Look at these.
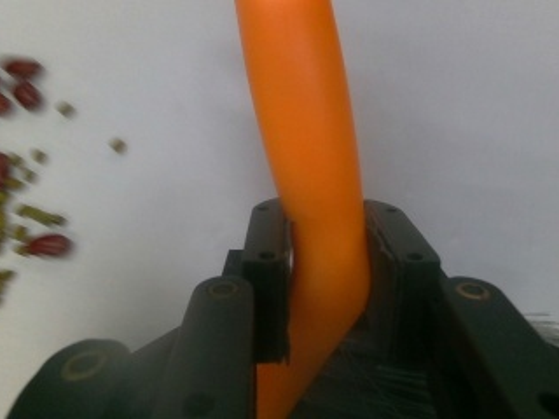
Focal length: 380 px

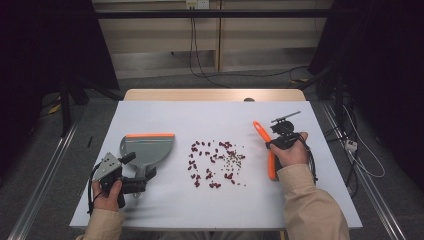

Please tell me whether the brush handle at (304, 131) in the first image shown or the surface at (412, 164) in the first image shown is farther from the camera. The surface at (412, 164) in the first image shown
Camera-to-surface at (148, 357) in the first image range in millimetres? About 64 millimeters
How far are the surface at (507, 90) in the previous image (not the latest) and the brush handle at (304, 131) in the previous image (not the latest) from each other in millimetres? About 109 millimeters
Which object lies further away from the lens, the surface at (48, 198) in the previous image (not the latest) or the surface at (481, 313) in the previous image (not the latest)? The surface at (48, 198) in the previous image (not the latest)
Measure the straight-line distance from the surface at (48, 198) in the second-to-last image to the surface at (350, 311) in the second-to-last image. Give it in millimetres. About 124 millimeters
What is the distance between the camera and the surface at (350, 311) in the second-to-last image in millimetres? About 88 millimeters
